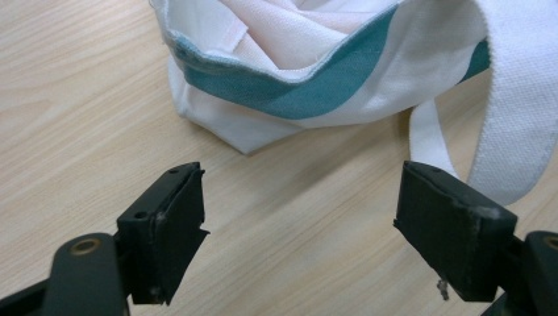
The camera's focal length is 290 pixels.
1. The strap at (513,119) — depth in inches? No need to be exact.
3
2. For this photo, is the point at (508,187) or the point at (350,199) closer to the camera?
point at (508,187)
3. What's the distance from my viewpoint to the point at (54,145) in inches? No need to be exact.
7
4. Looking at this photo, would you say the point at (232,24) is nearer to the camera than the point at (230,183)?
Yep
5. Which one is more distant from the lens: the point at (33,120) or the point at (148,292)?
point at (33,120)
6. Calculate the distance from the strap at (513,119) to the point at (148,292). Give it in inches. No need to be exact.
5
